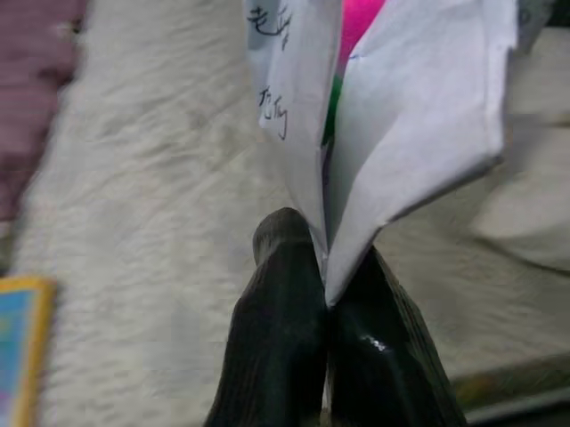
Find the depth of the point at 519,165. Answer: 509 mm.
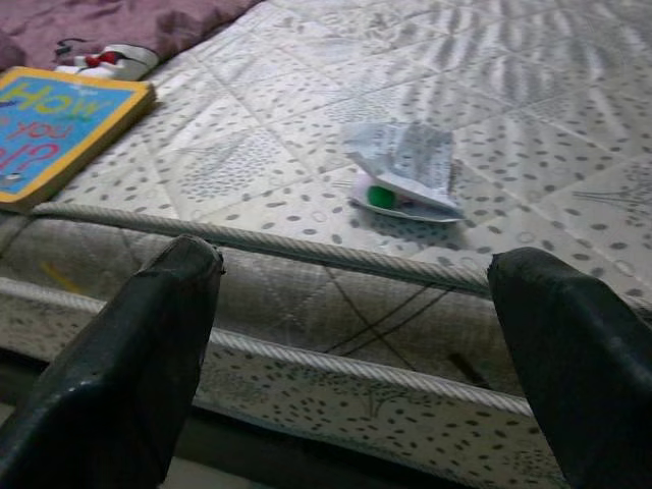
Find the depth of the point at 206,297. Answer: 88 mm.
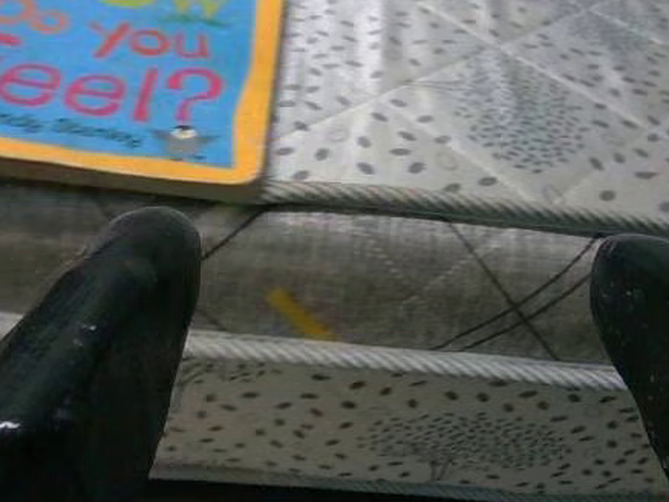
Find the depth of the book near 78,51. Answer: 274 mm.
